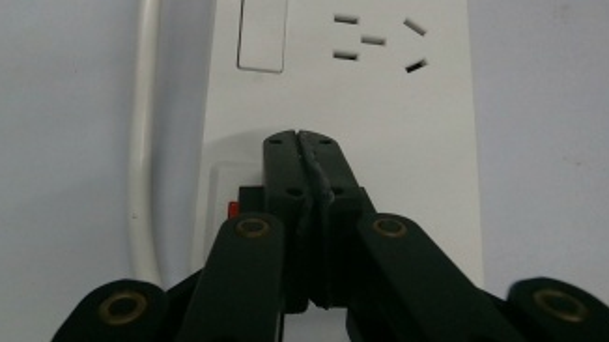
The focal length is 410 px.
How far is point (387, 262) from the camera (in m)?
0.066
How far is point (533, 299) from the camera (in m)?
0.060
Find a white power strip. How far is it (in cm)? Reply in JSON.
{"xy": [342, 43], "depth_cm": 12.8}
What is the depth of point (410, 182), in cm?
12.1
